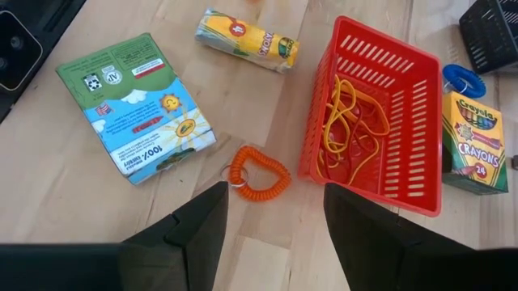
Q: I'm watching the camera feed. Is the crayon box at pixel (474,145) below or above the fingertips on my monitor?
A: above
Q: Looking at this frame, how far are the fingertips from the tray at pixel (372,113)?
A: 210 mm
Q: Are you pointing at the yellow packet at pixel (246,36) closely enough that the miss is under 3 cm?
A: no
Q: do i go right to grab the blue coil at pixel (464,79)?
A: yes
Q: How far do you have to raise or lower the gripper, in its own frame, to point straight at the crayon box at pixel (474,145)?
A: down 39 mm
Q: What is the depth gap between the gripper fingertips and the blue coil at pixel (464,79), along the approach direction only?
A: 238 mm
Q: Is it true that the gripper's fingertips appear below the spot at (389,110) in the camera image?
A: yes
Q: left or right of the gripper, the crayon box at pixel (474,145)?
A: right
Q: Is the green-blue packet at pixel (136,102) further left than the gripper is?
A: yes
